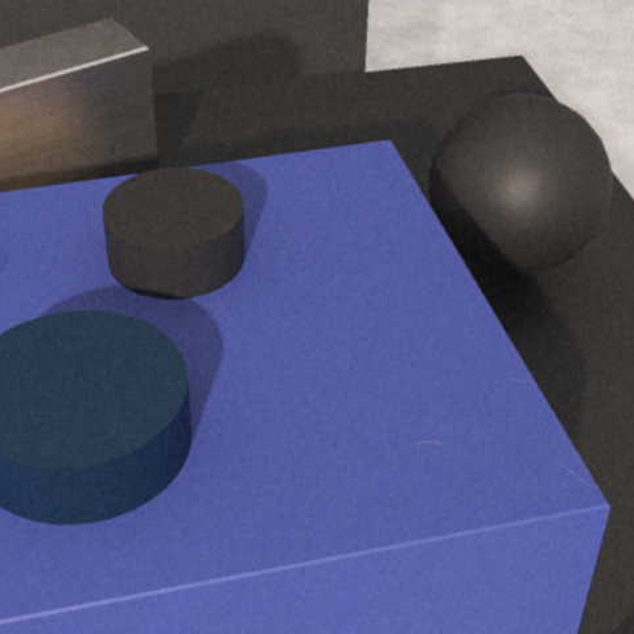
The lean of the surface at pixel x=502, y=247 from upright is 11 deg.
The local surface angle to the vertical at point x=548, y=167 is 42 deg.
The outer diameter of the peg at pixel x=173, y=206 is 3.3 cm.
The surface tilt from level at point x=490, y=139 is 36 deg.
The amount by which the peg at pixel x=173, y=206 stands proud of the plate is 1.5 cm.
